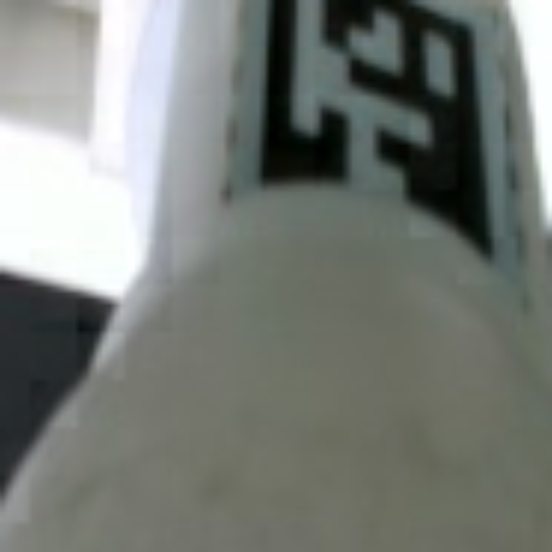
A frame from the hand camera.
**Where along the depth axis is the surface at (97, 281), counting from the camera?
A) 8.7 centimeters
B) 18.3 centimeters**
B)

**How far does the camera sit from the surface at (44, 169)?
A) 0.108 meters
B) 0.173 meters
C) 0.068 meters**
B)

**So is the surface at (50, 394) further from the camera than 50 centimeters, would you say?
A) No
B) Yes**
A)

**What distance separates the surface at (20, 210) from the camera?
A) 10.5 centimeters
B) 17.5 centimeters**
B)

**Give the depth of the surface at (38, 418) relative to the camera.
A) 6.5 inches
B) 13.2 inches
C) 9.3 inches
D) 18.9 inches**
C)

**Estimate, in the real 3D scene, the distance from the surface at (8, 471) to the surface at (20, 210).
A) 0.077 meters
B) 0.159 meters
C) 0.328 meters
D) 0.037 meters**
A)

